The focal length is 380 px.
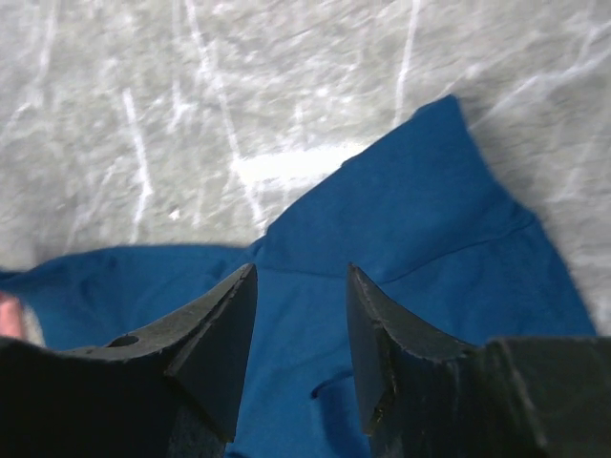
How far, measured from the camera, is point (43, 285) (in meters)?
0.426

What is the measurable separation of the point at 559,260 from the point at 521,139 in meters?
0.075

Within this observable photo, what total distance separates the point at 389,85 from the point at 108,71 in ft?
0.908

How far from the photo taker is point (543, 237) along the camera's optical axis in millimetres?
221

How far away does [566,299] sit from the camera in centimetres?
22.2

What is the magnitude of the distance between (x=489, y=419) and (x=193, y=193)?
0.331 m

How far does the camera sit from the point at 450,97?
20.5 cm

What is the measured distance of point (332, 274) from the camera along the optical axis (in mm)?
267

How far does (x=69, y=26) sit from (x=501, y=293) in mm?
456

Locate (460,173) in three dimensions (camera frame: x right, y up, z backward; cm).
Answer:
(7.9, 2.9, -20.1)

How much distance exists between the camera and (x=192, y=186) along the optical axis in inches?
13.27

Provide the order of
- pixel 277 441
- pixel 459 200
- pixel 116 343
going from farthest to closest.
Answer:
pixel 277 441, pixel 459 200, pixel 116 343

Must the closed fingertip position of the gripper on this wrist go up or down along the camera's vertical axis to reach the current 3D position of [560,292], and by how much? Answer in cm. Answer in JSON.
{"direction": "down", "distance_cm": 2.1}

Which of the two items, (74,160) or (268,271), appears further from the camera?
(74,160)

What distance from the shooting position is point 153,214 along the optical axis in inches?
14.33

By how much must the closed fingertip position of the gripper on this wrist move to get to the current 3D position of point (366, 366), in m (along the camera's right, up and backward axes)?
(0.019, -0.016, 0.056)

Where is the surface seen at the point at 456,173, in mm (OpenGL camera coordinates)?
(77, 29, -202)

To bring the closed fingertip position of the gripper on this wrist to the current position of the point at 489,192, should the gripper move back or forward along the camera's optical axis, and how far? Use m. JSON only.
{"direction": "forward", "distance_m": 0.045}

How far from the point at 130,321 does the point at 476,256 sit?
13.86 inches

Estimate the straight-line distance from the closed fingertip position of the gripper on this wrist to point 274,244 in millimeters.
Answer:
141

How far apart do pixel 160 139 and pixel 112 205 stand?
0.100 meters

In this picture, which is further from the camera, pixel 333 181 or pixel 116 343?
pixel 333 181

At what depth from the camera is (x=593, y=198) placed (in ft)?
0.694

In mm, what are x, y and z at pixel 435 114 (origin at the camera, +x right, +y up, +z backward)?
(69, 63, -209)

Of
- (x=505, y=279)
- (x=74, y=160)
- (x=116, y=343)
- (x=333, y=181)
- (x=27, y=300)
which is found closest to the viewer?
(x=116, y=343)

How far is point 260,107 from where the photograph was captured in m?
0.294

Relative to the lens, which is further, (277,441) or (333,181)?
(277,441)
